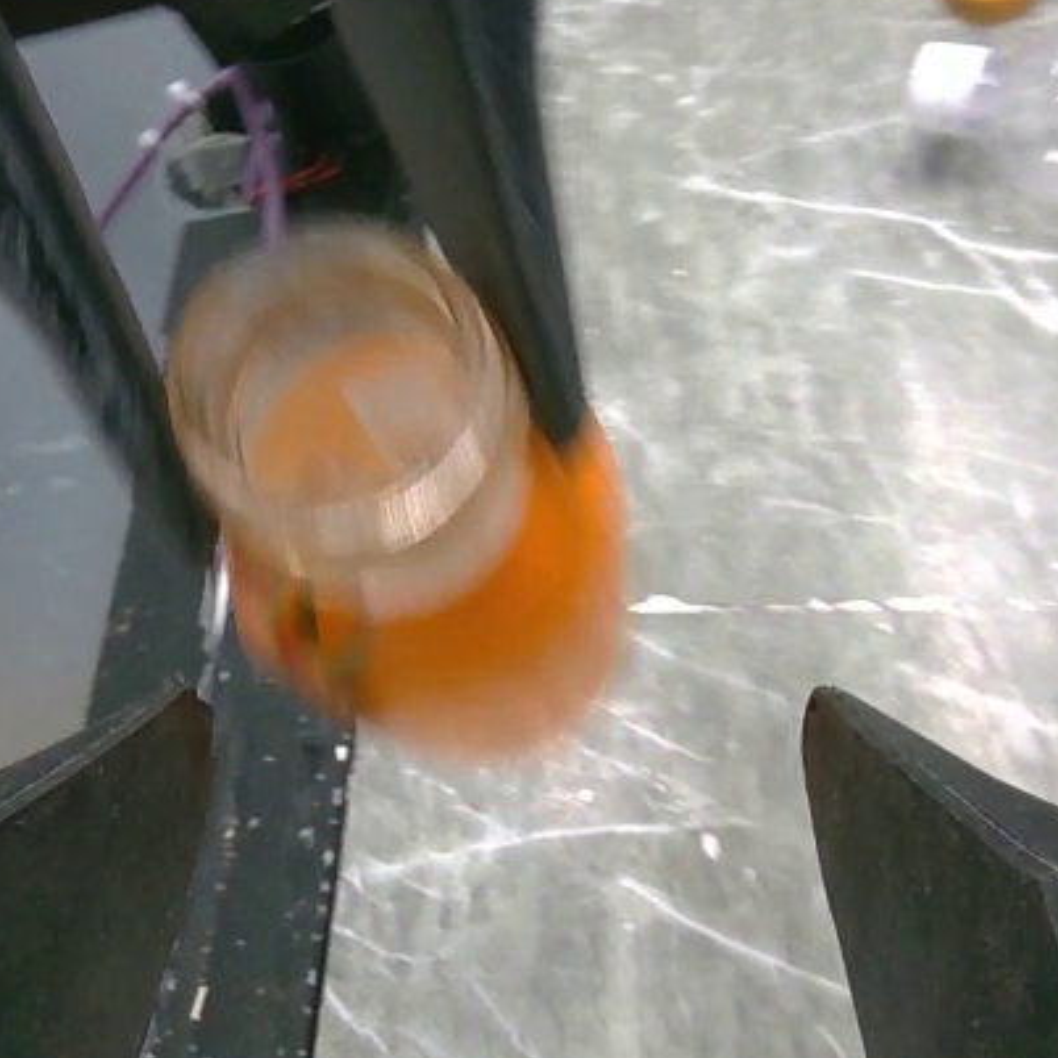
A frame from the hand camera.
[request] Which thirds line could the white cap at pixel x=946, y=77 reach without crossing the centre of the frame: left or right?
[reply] Right
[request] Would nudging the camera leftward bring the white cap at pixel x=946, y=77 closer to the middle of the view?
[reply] No
